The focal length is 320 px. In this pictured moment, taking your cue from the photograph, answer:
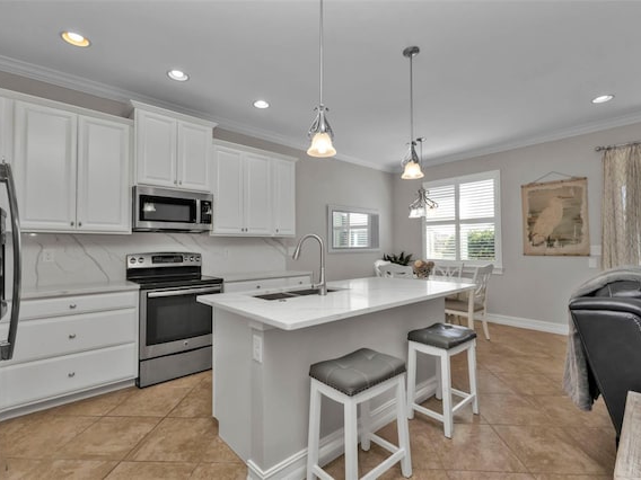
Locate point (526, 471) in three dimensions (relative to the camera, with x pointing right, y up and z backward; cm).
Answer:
(109, -123, -170)

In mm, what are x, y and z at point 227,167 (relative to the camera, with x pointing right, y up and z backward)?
(-1029, 803, -3521)

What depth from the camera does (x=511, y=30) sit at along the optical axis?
225 cm

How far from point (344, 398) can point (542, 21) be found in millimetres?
2682

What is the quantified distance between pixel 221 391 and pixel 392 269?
2613 mm

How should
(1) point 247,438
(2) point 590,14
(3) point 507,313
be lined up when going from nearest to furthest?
(1) point 247,438, (2) point 590,14, (3) point 507,313

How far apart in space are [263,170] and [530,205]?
369 centimetres

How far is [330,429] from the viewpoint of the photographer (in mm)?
1804

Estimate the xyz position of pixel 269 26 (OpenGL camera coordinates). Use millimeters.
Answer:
(-352, 1459, -2181)

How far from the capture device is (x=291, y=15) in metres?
2.07

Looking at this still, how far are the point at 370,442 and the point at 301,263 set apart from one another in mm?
2879

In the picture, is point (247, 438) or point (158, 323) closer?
point (247, 438)

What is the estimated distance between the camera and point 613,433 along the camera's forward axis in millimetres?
2050

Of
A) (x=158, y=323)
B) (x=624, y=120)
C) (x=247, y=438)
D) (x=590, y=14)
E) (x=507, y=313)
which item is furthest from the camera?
(x=507, y=313)

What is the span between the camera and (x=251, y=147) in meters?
3.96

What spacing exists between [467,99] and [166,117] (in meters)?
3.00

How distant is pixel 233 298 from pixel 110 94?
8.17 feet

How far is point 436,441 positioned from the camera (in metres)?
1.96

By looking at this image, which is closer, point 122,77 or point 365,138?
point 122,77

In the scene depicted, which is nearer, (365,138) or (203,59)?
(203,59)

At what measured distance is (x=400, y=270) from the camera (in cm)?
397

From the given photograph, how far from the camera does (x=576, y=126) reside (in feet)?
13.3

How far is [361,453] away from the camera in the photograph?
184 centimetres
